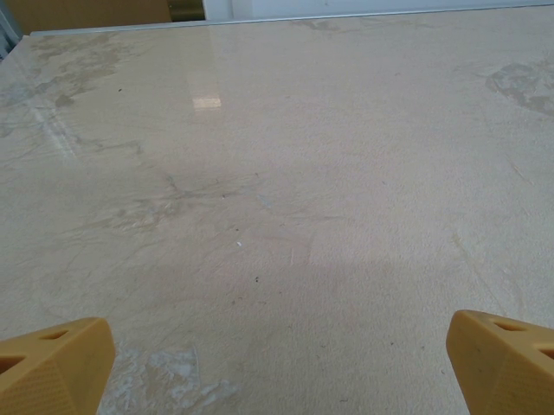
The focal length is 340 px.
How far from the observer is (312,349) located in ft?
0.503

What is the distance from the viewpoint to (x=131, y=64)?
12.75 inches

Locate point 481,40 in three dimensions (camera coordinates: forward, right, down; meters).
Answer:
(0.326, 0.203, -0.161)

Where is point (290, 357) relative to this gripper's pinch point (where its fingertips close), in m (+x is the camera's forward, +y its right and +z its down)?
(0.058, 0.007, 0.034)

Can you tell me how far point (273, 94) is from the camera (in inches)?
11.07

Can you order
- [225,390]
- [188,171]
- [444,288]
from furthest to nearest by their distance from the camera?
[188,171] > [444,288] > [225,390]

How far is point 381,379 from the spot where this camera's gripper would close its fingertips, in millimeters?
79

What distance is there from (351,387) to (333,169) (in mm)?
131

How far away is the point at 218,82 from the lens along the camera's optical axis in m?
0.296

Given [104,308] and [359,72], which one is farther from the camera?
[359,72]

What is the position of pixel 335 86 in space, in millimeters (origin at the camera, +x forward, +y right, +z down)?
(286, 53, -101)

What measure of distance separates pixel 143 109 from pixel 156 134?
0.038m

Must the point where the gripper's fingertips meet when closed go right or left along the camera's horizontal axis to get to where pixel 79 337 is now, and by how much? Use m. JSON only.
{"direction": "left", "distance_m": 0.047}

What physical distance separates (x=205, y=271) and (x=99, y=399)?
94mm

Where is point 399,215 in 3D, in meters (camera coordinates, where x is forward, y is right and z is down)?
(0.198, 0.074, 0.006)

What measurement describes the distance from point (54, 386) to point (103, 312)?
0.347ft

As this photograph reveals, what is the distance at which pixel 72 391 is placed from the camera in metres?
0.077

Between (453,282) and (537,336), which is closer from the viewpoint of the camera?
(537,336)

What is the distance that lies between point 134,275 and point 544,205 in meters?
0.240

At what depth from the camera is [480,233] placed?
0.188m

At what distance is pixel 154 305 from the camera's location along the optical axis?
170 mm

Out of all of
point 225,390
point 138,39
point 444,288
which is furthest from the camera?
point 138,39

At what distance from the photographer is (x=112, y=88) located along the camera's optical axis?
0.298 metres

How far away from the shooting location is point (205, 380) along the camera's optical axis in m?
0.147

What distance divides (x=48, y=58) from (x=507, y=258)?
1.404 ft

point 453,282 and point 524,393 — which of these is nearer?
point 524,393

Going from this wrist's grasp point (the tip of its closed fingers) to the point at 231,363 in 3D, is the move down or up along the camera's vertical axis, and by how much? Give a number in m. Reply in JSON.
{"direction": "down", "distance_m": 0.037}
